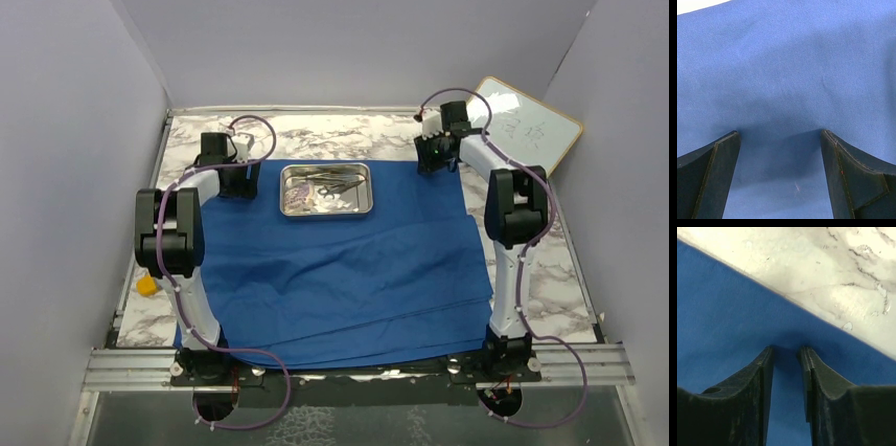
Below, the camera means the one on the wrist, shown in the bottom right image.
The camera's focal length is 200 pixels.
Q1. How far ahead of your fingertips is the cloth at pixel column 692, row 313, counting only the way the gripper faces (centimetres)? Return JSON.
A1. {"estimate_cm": 1.8}

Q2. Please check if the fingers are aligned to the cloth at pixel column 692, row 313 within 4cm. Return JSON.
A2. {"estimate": false}

